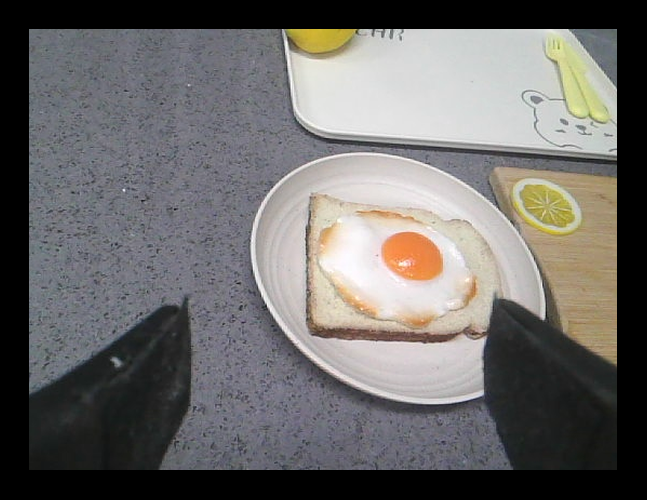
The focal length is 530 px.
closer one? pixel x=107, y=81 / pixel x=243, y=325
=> pixel x=243, y=325
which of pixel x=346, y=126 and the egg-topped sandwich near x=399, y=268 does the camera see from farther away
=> pixel x=346, y=126
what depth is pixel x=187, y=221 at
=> about 37 cm
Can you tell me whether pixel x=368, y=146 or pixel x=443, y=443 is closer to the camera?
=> pixel x=443, y=443
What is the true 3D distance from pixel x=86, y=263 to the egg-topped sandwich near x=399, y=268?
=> about 19 cm
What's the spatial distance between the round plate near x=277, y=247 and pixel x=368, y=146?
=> about 15 cm
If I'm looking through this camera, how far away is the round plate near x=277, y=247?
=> about 36 cm
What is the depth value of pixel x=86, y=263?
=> about 33 cm
